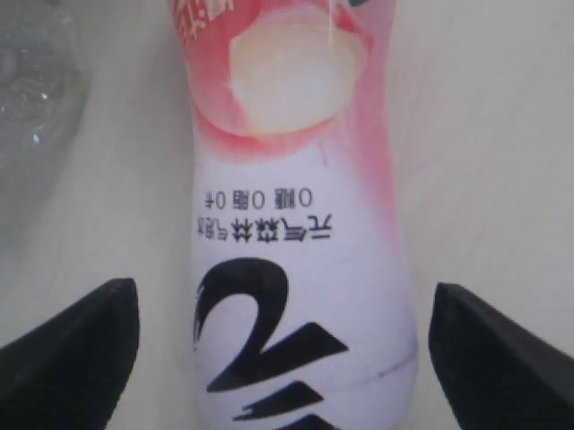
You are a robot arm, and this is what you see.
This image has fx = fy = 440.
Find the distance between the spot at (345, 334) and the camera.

About 4.0 inches.

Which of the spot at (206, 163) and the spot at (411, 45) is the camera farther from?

My answer is the spot at (411, 45).

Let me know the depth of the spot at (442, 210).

Maybe 6.3 inches.

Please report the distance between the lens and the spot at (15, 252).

Roughly 7.1 inches from the viewpoint.

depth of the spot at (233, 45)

It's 4.1 inches away.

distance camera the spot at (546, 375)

Maybe 3.0 inches.

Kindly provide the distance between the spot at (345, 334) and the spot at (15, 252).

I get 5.7 inches.

